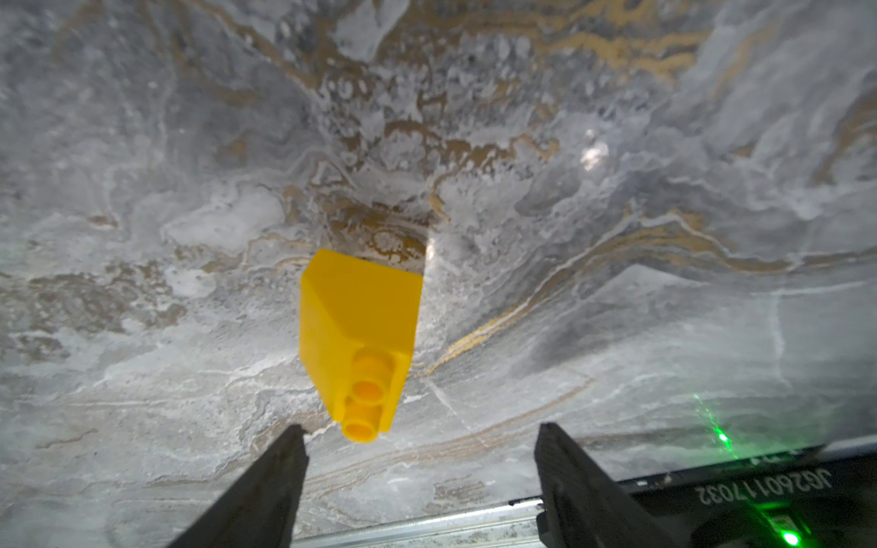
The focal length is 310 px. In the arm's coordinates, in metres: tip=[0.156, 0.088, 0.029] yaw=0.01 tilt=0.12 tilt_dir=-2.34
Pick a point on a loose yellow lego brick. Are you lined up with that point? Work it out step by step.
Loose yellow lego brick: at (360, 332)
Going straight down, the gripper lands at: (433, 375)
Error right in the image: about -0.016 m
Error up in the image: about 0.045 m
Image right, in the arm's axes = (cos(yaw), sin(yaw)) = (cos(0.01), sin(0.01)) = (1.000, 0.010)
Image up, in the arm's axes = (-sin(yaw), cos(yaw)) = (-0.010, 1.000)
Move = error right * image right + error up * image up = -0.016 * (1.000, 0.010) + 0.045 * (-0.010, 1.000) = (-0.016, 0.045) m
Goal = tip + move = (0.156, 0.088) + (-0.016, 0.045) = (0.140, 0.133) m
Length of the move = sqrt((-0.016)^2 + 0.045^2) = 0.048 m
Lined up (within 0.02 m)? 0.048 >= 0.02, so no
